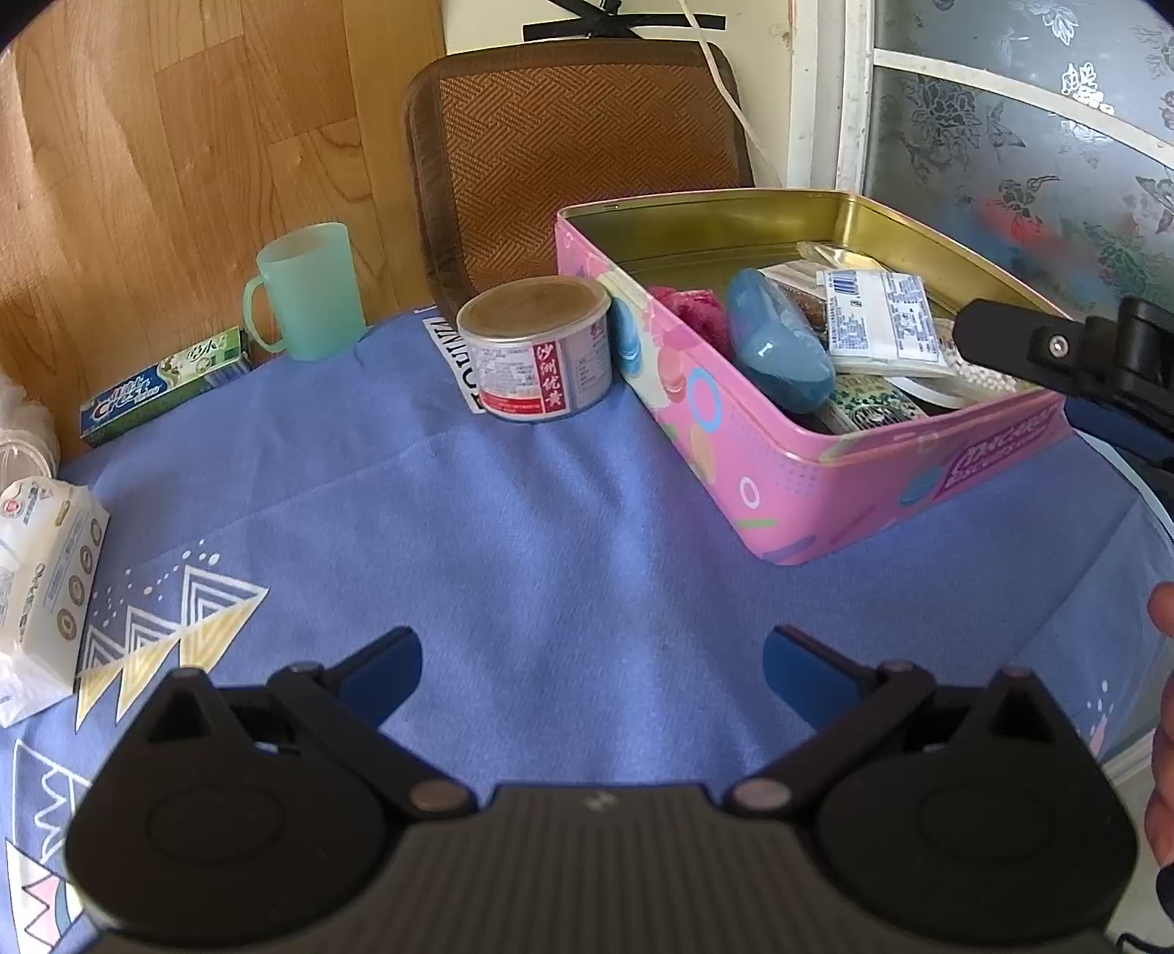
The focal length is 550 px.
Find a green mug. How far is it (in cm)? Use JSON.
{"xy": [307, 266], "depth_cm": 34.6}
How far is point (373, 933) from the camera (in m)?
0.037
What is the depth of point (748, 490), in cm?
21.1
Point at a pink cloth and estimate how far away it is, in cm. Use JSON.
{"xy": [698, 310], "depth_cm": 27.0}
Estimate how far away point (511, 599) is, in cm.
21.5
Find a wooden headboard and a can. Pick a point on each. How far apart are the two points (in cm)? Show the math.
Wooden headboard: pixel (221, 127), depth ≈ 29.8 cm
Can: pixel (536, 336), depth ≈ 26.1 cm
Gap in the image plane ≈ 38.0 cm
Depth gap = 29.8 - 26.1 = 3.7 cm
Distance = √(gap in the image plane² + depth gap²) = √(38.0² + 3.7²) = 38.2 cm
